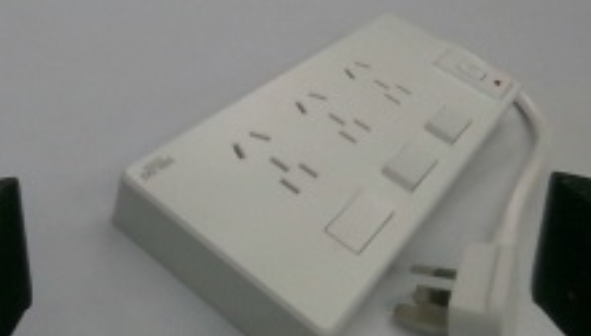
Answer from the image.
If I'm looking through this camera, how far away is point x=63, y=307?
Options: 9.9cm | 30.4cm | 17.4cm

17.4cm

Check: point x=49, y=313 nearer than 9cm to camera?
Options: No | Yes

No

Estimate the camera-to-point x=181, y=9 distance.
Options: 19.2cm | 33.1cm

33.1cm

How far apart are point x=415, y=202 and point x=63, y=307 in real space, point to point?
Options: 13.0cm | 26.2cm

13.0cm

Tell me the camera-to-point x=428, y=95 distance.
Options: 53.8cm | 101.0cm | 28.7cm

28.7cm

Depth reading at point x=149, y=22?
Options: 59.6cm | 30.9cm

30.9cm

